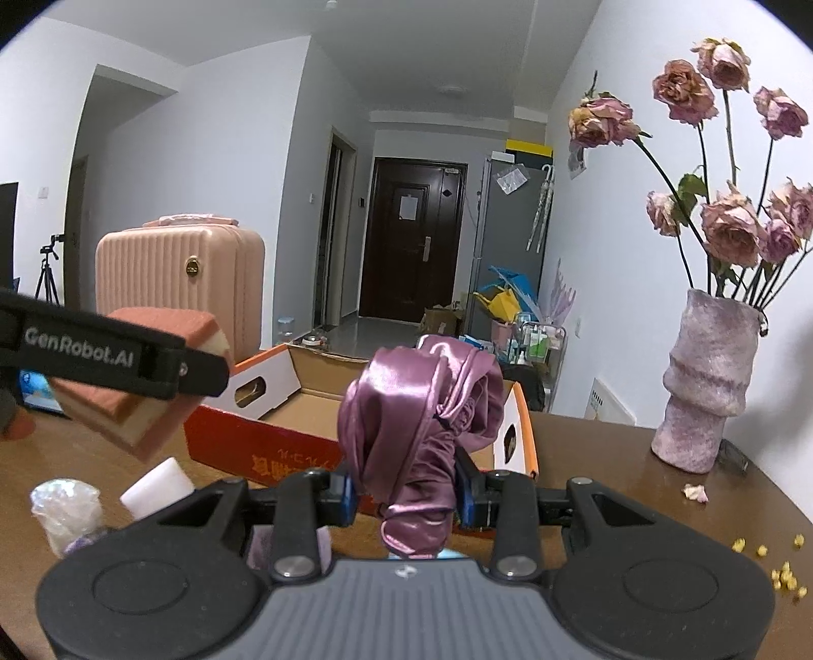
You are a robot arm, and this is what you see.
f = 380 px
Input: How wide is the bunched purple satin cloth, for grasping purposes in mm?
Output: 37 millimetres.
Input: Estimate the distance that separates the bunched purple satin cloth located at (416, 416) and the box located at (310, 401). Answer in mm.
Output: 437 millimetres.
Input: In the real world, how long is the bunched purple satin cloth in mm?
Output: 57 millimetres.
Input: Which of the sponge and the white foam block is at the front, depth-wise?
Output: The sponge.
